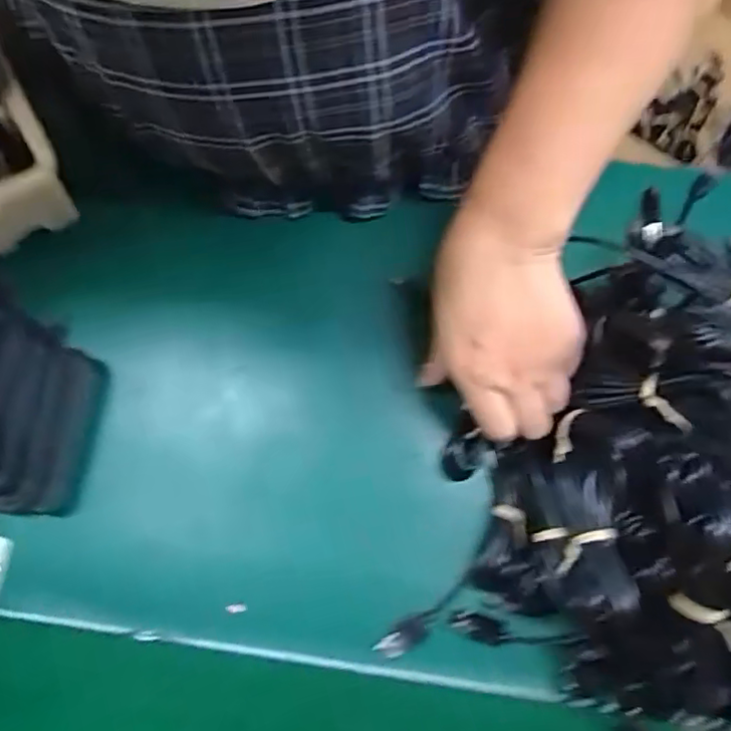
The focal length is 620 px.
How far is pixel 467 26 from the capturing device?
294mm

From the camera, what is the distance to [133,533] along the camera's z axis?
41.3cm

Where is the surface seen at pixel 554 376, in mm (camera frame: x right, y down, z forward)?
(98, 5, 321)

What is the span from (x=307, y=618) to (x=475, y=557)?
0.382 ft

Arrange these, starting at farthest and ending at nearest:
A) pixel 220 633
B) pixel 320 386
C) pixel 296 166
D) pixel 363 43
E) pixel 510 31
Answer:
pixel 320 386 → pixel 220 633 → pixel 296 166 → pixel 510 31 → pixel 363 43

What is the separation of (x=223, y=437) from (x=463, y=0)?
0.313m

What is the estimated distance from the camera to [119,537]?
0.408 m

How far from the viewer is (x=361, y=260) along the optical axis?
0.450 metres

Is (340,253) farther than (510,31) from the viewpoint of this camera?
Yes

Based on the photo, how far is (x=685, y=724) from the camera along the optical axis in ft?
0.998

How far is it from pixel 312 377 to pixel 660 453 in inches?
9.36

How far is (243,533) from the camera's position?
427 millimetres

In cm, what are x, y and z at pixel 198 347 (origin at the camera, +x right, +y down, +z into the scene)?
(-12.5, -1.3, 46.1)

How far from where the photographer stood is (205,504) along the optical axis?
433 millimetres

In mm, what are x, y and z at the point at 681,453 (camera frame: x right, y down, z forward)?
(160, 44, 313)

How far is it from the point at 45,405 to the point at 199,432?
10.5 centimetres

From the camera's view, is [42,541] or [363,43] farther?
[42,541]

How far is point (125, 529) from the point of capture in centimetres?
41.2

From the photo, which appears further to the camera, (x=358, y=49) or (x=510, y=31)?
(x=510, y=31)

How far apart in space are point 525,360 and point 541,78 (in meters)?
0.129

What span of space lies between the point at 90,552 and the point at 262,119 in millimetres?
287

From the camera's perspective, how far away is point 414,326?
0.432 meters

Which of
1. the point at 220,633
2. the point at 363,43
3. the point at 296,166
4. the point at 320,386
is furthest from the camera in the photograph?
the point at 320,386
